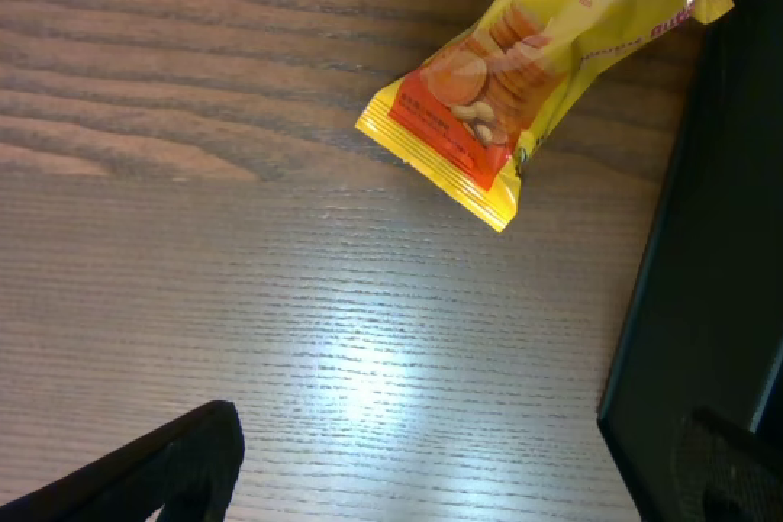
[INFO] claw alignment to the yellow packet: Right 4 millimeters, up 47 millimeters
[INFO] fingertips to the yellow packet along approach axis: 87 millimeters
